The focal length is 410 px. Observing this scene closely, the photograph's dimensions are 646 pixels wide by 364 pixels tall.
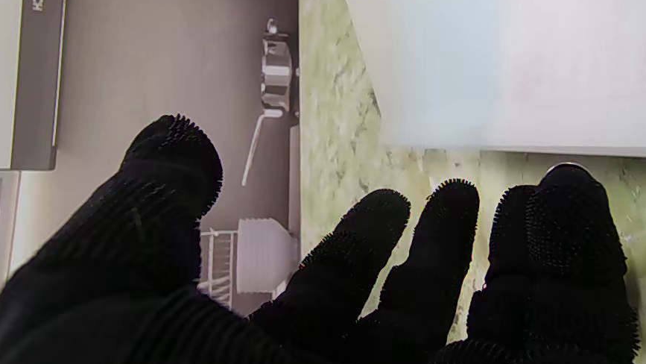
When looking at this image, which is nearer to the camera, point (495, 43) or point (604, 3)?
point (604, 3)

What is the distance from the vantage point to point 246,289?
0.594m

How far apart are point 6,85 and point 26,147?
80 millimetres

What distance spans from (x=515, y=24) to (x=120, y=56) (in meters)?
0.554

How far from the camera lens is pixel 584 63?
0.122 metres

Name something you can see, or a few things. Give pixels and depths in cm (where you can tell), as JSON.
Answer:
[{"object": "sheet", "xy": [448, 20]}, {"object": "receipt", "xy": [612, 58], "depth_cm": 11.4}]

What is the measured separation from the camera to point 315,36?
15.81 inches

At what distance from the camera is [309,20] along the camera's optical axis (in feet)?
1.388

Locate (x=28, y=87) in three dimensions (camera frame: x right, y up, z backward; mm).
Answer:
(-373, 120, -527)

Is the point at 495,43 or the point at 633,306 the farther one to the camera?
the point at 495,43

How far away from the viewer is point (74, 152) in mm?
546

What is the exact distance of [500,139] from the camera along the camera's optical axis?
15.5cm

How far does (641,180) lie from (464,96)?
8.3cm

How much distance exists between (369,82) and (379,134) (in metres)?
0.050

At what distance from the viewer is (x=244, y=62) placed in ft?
2.051

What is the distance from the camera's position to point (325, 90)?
357 millimetres

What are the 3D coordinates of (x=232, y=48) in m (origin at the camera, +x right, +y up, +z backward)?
(-0.136, 0.202, -0.618)

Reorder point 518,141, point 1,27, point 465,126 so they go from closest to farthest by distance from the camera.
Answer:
point 518,141
point 465,126
point 1,27
